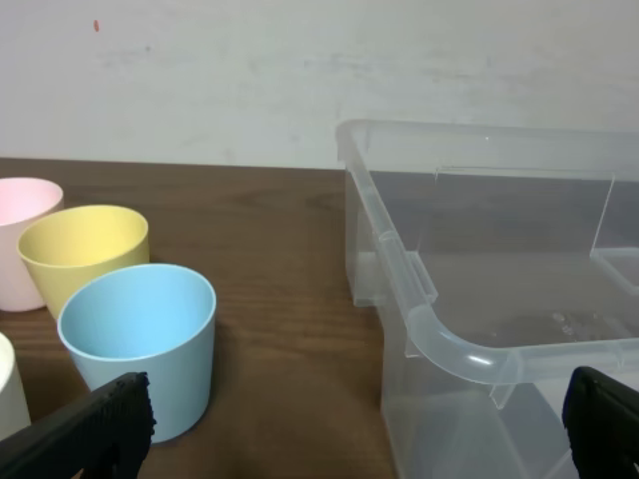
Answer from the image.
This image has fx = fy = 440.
(1) Would the gripper be described as being to the right of the small yellow cup?
A) Yes
B) No
Solution: A)
(2) is the gripper left of the container at (531,272)?
A) No
B) Yes
Solution: B)
(3) Does 9 cm of forward motion overshoot the small yellow cup, in terms of where the gripper's fingertips end up?
A) No
B) Yes
Solution: A)
